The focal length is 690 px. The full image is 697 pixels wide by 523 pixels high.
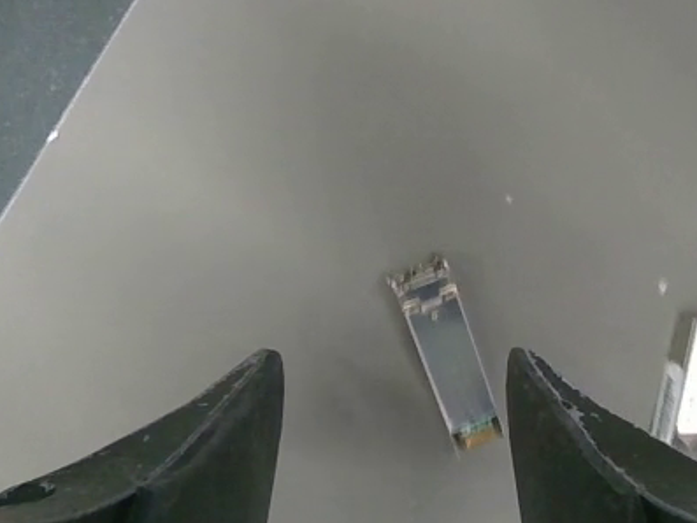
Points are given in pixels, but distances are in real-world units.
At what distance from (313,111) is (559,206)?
0.210 ft

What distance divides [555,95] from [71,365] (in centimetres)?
13.0

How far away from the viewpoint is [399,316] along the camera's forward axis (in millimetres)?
172

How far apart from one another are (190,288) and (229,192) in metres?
0.03

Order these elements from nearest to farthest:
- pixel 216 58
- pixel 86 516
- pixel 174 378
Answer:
pixel 86 516, pixel 216 58, pixel 174 378

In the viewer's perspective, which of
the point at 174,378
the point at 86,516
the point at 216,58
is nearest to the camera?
the point at 86,516

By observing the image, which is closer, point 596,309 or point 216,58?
point 216,58

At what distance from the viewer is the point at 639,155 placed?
16.5cm

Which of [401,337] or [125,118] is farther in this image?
[401,337]

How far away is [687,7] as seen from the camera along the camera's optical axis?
15.6 cm

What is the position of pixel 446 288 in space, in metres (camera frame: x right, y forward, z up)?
(0.025, 0.170, -0.007)

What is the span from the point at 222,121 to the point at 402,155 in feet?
0.13

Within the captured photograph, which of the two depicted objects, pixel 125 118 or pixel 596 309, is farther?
pixel 596 309

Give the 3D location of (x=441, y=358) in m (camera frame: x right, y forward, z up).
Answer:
(0.024, 0.175, -0.025)

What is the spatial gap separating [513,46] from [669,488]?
0.11 metres

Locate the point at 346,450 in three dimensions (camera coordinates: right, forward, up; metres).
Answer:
(0.000, 0.181, -0.050)

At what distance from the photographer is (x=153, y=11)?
0.15 meters

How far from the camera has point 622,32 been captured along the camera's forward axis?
0.16 metres

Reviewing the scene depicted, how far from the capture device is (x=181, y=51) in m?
0.15

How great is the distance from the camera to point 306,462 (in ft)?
0.59

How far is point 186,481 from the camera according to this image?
0.08 metres

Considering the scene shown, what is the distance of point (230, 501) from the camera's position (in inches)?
4.11

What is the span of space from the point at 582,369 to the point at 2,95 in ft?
0.50
